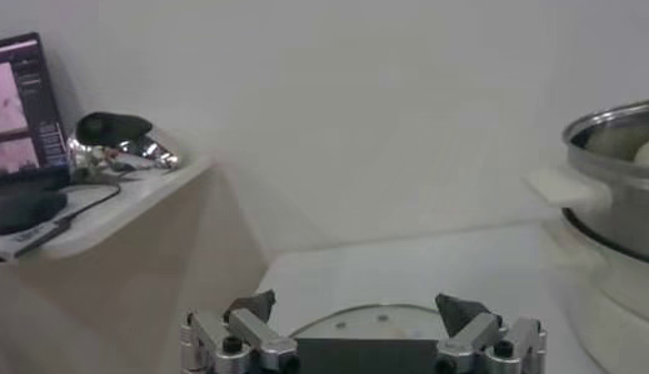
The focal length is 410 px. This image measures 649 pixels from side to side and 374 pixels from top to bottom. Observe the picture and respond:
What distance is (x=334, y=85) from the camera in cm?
67.6

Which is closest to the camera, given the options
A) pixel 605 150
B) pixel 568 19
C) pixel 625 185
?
pixel 625 185

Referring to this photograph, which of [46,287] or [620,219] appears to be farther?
[46,287]

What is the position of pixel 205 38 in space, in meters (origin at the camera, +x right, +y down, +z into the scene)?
(-0.194, -0.244, 0.690)

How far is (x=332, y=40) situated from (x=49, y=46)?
50.3 centimetres

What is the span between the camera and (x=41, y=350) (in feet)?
3.220

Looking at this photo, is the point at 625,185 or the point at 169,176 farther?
the point at 169,176

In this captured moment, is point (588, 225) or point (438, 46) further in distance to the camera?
point (438, 46)

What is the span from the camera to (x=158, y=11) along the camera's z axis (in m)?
0.690

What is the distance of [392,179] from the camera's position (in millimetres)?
707

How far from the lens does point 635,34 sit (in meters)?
0.576

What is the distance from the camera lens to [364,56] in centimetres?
65.4

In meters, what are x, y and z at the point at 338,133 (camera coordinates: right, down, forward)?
(0.024, -0.090, 0.699)

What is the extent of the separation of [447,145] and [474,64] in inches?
5.20

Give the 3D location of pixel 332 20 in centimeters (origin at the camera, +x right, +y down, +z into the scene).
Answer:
(1.2, -25.8, 64.7)

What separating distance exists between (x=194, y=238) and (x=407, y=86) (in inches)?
19.25

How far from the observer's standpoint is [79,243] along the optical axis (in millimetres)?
452

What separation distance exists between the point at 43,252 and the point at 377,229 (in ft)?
1.612

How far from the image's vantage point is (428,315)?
51.2 centimetres

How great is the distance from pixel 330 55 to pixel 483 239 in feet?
1.274

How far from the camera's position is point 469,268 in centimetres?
59.8

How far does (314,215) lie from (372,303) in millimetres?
230

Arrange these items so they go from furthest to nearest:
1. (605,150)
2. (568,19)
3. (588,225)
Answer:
1. (568,19)
2. (605,150)
3. (588,225)
